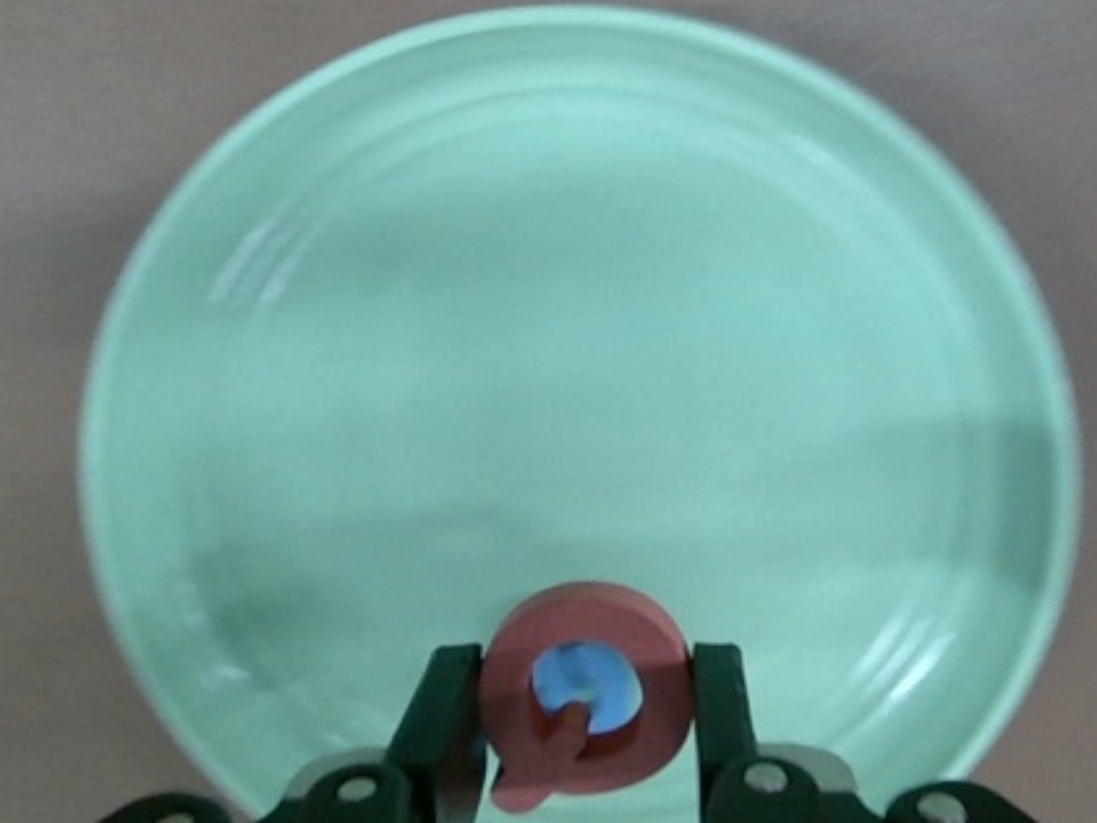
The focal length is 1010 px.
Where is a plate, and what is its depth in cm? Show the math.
Position in the image: (544, 299)
Opposite edges: (84, 412), (1068, 404)
Size in the image = √((1068 - 84)² + (412 - 404)²) = 984 px
Actual size ≈ 19.2 cm
Distance from the camera = focal length × actual size / size in the image = 1010 × 19.2 / 984 = 19.7 cm
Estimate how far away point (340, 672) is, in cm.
23.1
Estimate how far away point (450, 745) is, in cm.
13.2
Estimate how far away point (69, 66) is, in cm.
21.3
